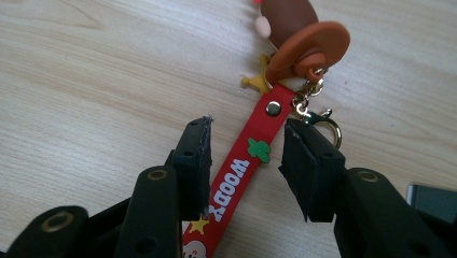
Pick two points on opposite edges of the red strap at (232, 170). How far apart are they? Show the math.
Physical size: about 1.6 cm
Edges: (222, 165), (249, 180)
Size in the image = sqrt((249 - 222)^2 + (180 - 165)^2) = 31 px
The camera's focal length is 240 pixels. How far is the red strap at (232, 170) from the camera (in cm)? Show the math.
Distance = focal length * physical size / size in the image = 240 * 1.6 / 31 = 12.4 cm
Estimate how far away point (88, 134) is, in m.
0.129
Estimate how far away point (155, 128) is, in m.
0.129
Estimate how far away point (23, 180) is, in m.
0.128
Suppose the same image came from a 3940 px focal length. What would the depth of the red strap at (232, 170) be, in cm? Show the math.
Distance = focal length * physical size / size in the image = 3940 * 1.6 / 31 = 203.4 cm
